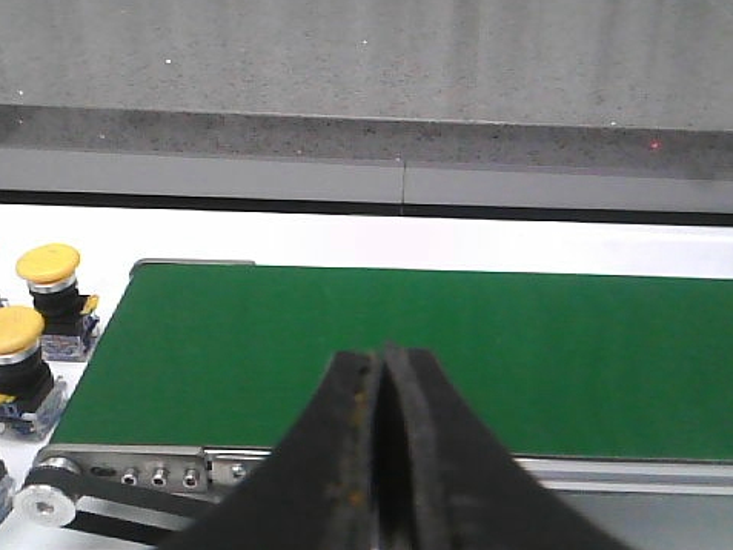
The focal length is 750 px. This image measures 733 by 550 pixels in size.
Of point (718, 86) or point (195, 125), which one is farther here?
point (718, 86)

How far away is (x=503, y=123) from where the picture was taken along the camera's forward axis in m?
0.608

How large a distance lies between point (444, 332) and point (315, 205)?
27.4 cm

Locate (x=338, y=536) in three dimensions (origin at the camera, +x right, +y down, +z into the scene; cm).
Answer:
(-0.2, 2.3, 6.9)

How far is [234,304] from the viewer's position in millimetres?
456

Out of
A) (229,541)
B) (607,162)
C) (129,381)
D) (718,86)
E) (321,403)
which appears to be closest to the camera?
(229,541)

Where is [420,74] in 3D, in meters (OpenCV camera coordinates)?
(0.050, -0.187, 0.691)

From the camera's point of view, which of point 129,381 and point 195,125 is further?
point 195,125

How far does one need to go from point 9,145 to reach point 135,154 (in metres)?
0.106

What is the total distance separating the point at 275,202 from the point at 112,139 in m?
0.147

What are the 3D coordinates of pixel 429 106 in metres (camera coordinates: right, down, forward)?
(0.054, -0.143, 0.632)

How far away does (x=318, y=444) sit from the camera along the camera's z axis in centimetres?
8.8

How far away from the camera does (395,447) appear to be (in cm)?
10.7

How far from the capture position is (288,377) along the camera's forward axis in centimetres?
40.6

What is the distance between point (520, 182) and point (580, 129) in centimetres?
6.9

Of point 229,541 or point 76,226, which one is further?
point 76,226

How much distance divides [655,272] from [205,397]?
381 mm

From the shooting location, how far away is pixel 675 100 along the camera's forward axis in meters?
0.647

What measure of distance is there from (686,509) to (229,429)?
0.253 meters

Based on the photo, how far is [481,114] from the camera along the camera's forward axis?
0.619 meters

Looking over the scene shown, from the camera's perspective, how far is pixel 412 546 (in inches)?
3.13

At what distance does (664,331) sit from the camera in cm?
43.7

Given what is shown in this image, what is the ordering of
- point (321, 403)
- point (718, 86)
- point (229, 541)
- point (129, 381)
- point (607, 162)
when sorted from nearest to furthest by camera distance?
point (229, 541) < point (321, 403) < point (129, 381) < point (607, 162) < point (718, 86)
